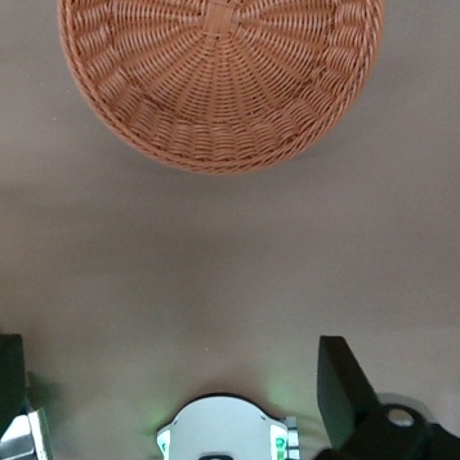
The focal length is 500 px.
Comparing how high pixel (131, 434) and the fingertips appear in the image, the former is lower.
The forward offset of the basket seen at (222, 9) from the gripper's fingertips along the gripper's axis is 14.0 inches.
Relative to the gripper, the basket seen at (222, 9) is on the right.
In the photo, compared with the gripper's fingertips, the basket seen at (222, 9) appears higher.
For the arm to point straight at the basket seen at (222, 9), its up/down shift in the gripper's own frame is 6.5 inches up.
